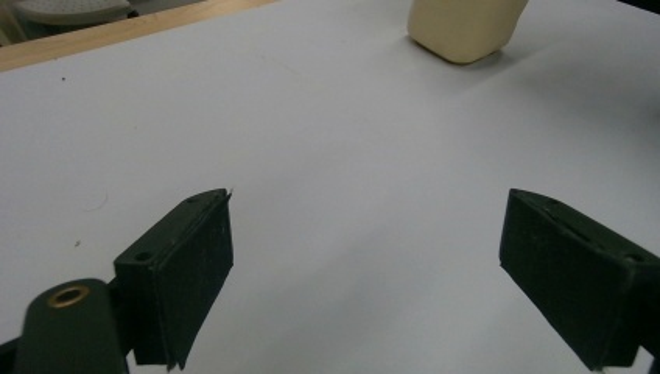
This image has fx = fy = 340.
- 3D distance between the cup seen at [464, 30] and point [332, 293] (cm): 25
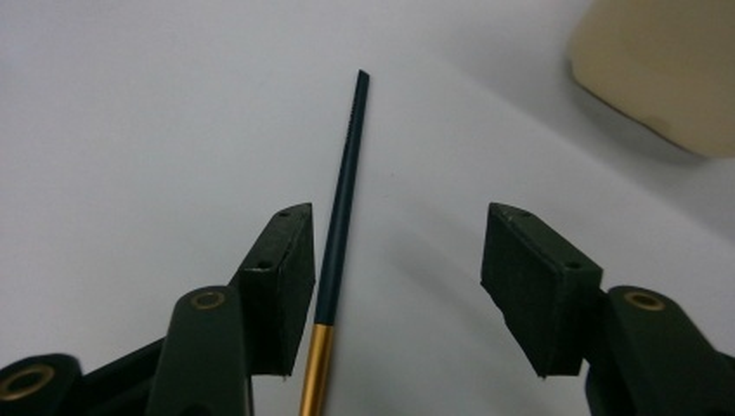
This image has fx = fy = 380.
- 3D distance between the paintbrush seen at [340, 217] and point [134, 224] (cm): 9
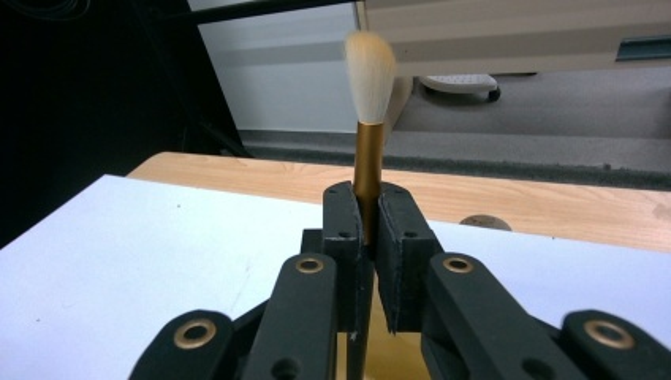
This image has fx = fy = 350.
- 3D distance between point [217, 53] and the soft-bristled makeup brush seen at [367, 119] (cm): 165
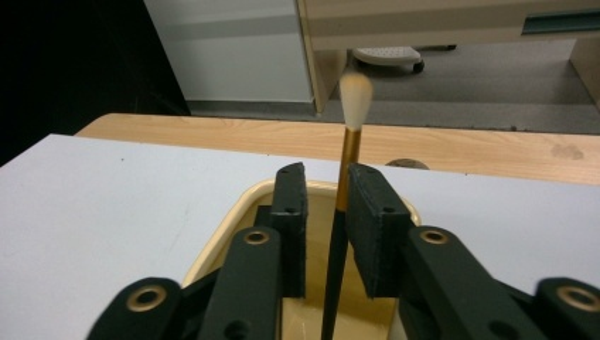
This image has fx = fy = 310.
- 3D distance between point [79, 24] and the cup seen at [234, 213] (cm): 153
